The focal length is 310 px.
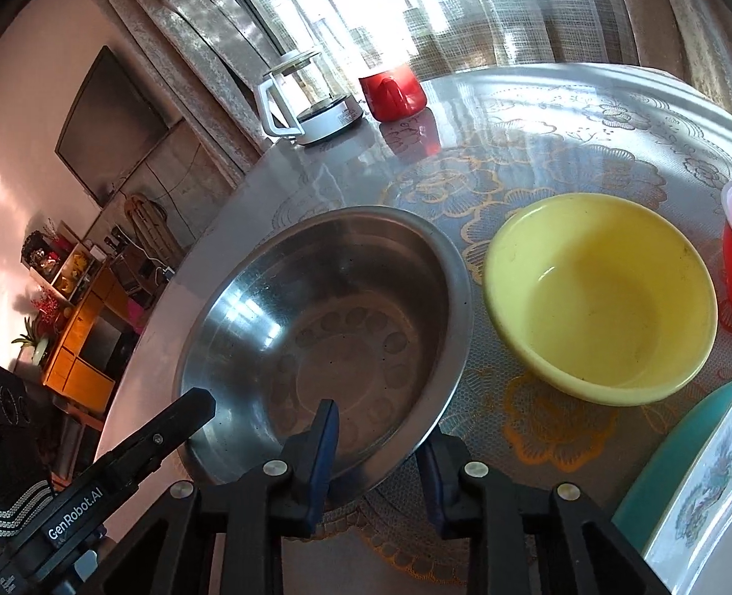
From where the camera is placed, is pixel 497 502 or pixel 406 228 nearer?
pixel 497 502

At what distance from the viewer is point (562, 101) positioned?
298 mm

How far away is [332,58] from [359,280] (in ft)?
2.985

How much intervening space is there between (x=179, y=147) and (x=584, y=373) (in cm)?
158.2

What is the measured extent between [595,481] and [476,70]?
71.4 centimetres

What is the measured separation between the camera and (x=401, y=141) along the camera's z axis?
0.366 meters

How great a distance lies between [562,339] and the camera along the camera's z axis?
0.441 ft

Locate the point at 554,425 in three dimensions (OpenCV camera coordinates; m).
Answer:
(0.085, 0.056, 0.114)

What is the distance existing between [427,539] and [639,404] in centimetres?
10.3

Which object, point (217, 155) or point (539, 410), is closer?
point (539, 410)

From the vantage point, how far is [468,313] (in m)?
0.114

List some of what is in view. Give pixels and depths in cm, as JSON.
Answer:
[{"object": "yellow plastic bowl", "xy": [601, 300], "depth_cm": 13.4}]

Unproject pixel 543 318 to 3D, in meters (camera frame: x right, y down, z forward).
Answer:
(0.092, 0.009, 0.144)

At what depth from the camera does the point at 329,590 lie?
0.333ft

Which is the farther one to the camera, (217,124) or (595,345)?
(217,124)

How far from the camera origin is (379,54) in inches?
28.55

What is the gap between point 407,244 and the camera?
0.164 m

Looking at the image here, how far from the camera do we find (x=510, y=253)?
13.9 centimetres
